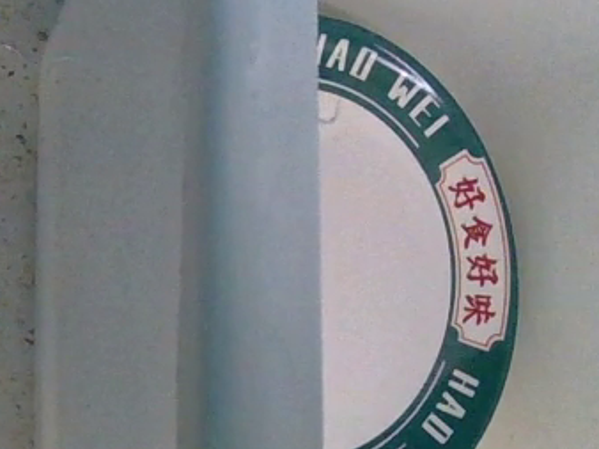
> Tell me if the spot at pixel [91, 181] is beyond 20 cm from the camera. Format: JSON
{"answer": false}
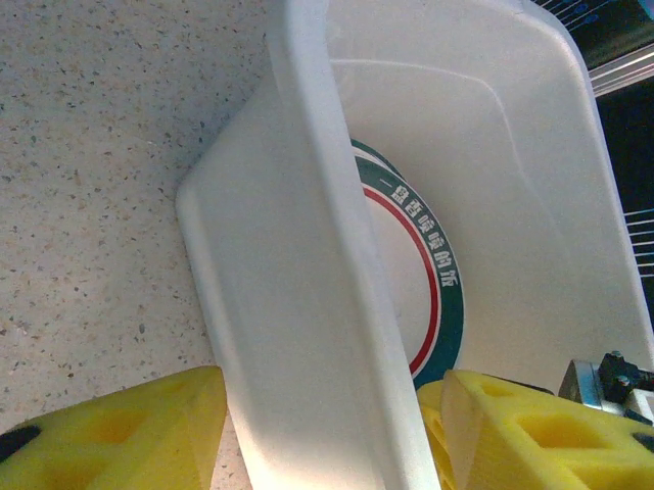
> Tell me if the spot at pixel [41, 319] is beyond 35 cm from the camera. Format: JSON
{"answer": false}
